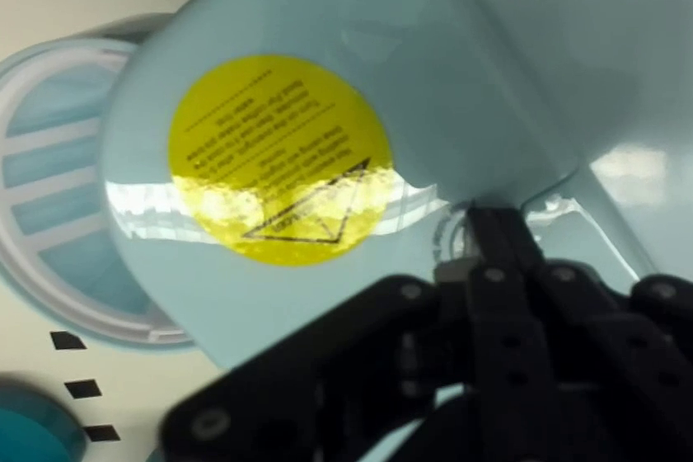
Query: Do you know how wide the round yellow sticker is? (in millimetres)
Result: 66 millimeters.
